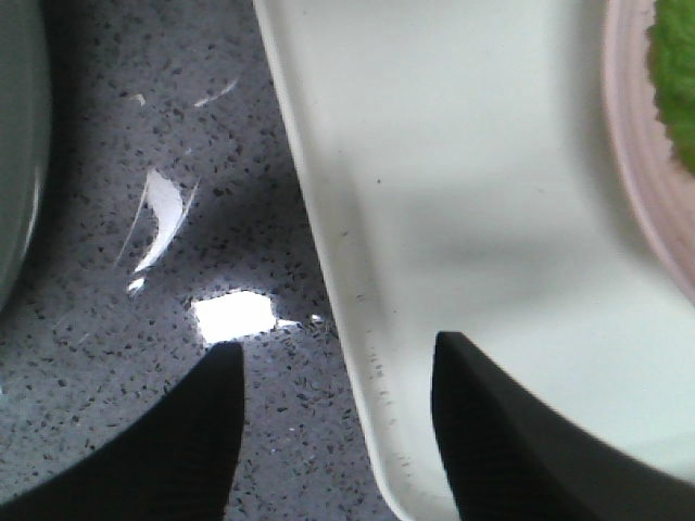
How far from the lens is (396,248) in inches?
6.87

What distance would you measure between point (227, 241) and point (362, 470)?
0.306 feet

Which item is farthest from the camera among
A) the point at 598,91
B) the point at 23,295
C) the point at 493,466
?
the point at 23,295

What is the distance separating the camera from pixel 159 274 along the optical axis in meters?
0.18

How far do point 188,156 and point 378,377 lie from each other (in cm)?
9.6

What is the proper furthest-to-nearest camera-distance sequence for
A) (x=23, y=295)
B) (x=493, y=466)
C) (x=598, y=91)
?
(x=23, y=295) → (x=598, y=91) → (x=493, y=466)

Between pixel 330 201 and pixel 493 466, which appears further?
pixel 330 201

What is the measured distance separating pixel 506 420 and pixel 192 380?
0.05m

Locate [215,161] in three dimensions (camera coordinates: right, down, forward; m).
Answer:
(-0.040, -0.025, 0.178)

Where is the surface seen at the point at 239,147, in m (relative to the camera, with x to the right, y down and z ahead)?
(-0.031, -0.030, 0.177)

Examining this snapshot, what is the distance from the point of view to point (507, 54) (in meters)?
0.17

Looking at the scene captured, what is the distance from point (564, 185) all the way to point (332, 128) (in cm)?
7.5

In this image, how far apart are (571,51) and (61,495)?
17.0 cm

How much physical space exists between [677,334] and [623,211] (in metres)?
0.04

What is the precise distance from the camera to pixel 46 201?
18.3 centimetres

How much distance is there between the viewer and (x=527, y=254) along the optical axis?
17.3cm

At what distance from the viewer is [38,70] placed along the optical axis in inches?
5.84

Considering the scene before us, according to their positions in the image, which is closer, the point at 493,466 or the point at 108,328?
the point at 493,466

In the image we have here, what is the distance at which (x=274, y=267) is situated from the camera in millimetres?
182

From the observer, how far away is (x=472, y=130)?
0.554 feet

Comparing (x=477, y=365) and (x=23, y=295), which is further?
(x=23, y=295)

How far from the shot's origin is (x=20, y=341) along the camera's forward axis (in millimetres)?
190

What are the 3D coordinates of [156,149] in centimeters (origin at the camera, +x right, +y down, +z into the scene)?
(-5.9, -2.9, 17.9)
